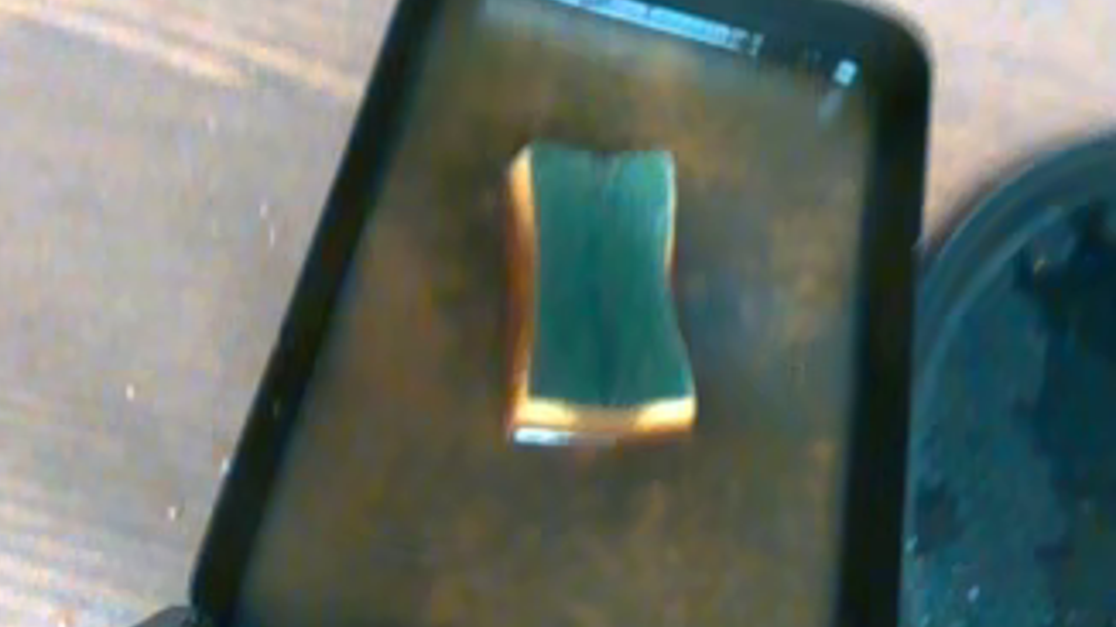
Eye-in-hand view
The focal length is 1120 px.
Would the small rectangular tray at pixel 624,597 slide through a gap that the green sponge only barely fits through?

no

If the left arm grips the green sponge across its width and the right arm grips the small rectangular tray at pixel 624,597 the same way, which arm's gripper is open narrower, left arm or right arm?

left arm

